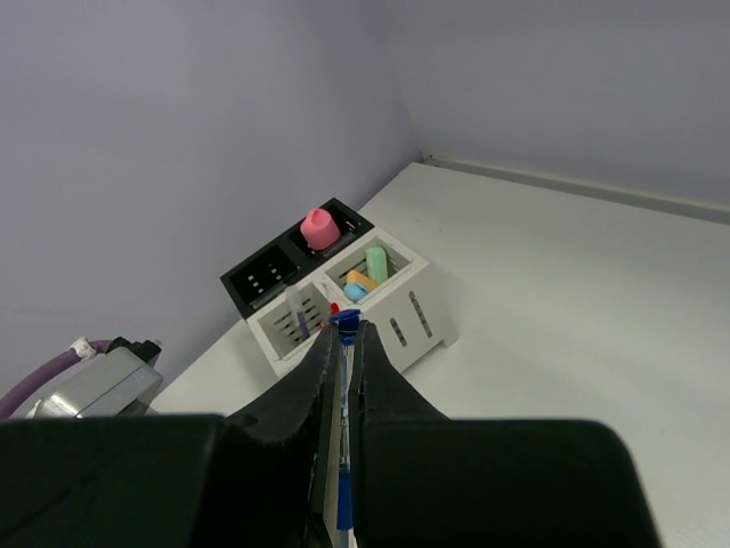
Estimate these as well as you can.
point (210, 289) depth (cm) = 69.7
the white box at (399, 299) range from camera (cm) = 45.9
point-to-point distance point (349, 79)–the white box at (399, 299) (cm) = 45.1
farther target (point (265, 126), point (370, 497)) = point (265, 126)
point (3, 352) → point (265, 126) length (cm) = 44.8
